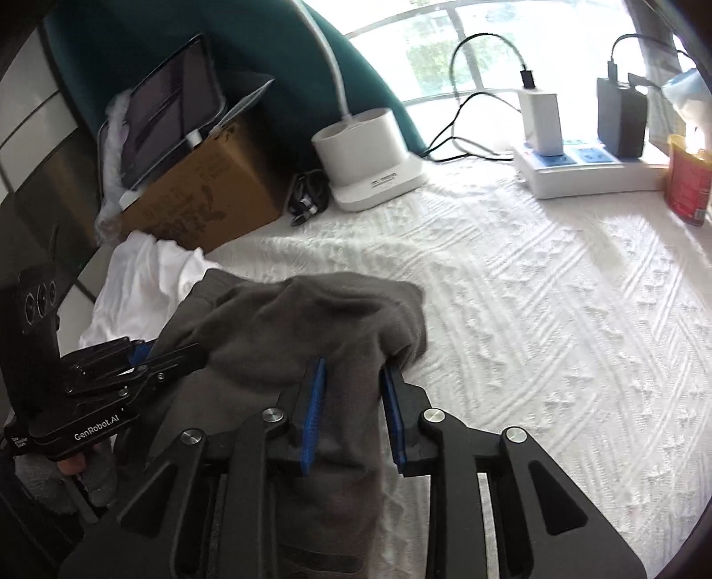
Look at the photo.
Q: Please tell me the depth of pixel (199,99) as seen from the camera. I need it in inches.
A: 8.7 inches
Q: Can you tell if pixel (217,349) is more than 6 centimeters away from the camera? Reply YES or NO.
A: YES
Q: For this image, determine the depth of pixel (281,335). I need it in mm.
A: 139 millimeters
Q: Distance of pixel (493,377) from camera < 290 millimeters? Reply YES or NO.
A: YES
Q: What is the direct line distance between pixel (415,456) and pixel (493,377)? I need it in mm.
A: 74 millimeters
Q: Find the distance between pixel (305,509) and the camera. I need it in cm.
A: 8.2 centimeters
